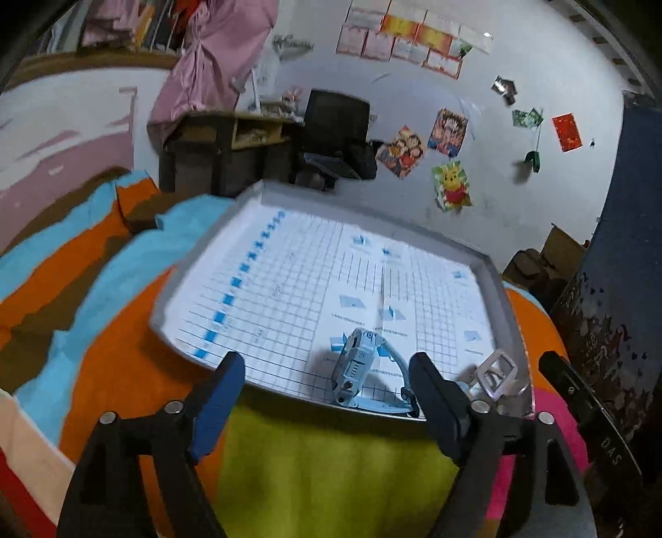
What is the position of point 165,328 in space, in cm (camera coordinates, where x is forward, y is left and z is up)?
(16.5, 12.4, -3.0)

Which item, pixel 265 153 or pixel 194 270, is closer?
pixel 194 270

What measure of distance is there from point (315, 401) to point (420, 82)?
211.1 centimetres

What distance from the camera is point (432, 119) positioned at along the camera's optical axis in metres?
1.48

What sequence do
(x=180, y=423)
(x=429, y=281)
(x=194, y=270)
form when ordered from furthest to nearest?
(x=429, y=281)
(x=194, y=270)
(x=180, y=423)

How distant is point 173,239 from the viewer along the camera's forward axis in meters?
0.37

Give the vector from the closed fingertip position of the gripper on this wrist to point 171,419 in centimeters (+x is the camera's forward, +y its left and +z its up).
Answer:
(-6.9, 4.9, -0.6)

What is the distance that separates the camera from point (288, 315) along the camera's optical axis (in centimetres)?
22.0

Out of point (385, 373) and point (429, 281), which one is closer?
point (385, 373)

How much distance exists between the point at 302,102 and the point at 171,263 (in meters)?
1.90

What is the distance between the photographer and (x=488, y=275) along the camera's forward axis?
309 mm

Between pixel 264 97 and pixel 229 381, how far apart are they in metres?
2.10

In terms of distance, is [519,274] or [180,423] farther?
[519,274]

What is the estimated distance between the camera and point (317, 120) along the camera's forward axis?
1413 millimetres

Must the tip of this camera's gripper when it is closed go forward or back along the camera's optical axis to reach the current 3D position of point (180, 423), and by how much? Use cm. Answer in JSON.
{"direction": "back", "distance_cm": 6.9}

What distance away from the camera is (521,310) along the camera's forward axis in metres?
0.32

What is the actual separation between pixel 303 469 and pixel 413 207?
6.690 ft

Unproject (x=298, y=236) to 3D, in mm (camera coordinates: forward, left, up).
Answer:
(294, 34, 62)

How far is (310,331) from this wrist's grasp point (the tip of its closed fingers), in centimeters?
8.6

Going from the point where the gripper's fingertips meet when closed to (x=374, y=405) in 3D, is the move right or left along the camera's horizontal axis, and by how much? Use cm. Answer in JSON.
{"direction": "right", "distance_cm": 3.2}

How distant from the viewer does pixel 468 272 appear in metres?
0.33

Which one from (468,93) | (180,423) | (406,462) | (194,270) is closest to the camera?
(180,423)

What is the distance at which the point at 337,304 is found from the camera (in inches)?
9.42

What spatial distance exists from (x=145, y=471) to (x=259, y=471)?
102mm

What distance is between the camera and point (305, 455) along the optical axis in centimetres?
16.4

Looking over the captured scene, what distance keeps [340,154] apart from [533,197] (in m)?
1.72

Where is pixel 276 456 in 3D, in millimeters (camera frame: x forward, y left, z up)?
(160, 38, -126)
